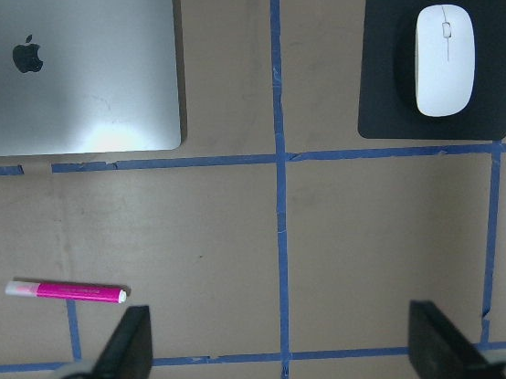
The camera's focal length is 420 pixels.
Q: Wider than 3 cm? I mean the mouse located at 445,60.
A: yes
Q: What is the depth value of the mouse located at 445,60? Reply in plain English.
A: The camera is separated from the mouse located at 445,60 by 42.3 cm.
